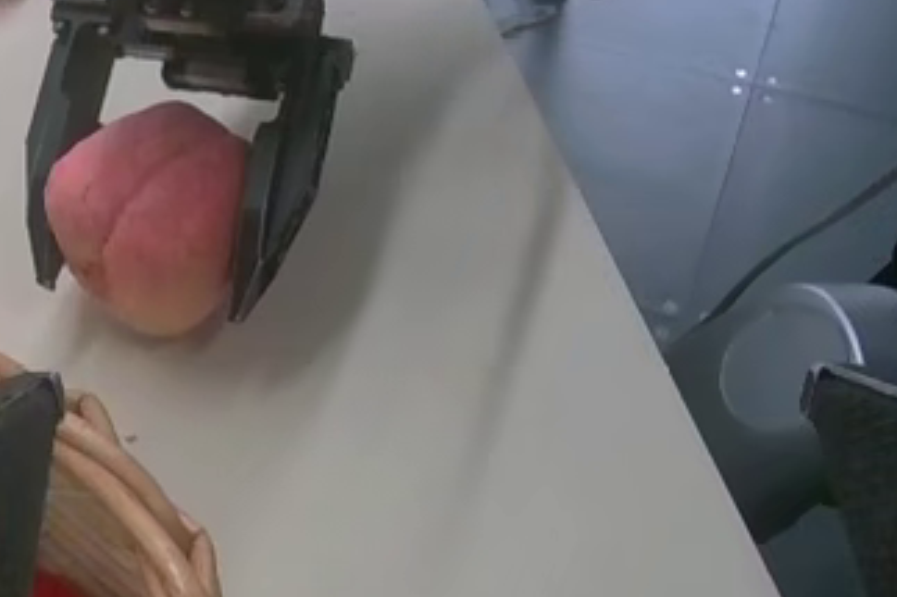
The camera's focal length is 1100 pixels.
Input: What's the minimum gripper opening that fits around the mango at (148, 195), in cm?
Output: 5.0
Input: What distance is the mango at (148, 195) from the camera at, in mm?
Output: 290
